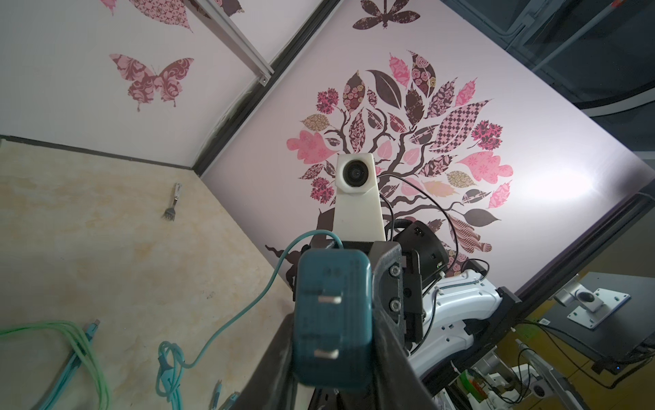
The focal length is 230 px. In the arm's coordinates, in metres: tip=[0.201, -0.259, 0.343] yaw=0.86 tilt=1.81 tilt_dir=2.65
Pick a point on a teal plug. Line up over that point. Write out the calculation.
Teal plug: pixel (333, 280)
Where the gripper would land: below the image
Gap right in the image ≈ -0.015 m
Gap up in the image ≈ -0.009 m, ignoring height (the point only appears above the landing spot because of the viewpoint)
Image right, in the arm's axes = (cos(yaw), sin(yaw)) = (cos(0.86), sin(0.86)) = (0.652, 0.758)
Image up, in the arm's axes = (-sin(yaw), cos(yaw)) = (-0.758, 0.652)
Move = gap right × image right + gap up × image up = -0.015 × (0.652, 0.758) + (-0.009) × (-0.758, 0.652) = (-0.003, -0.017) m
Goal = tip + move = (0.201, -0.259) + (-0.003, -0.017) = (0.198, -0.276) m
Length of the move = √((-0.003)² + (-0.017)²) = 0.017 m
Lined up to begin with (within 0.02 m)? 0.017 < 0.02, so yes
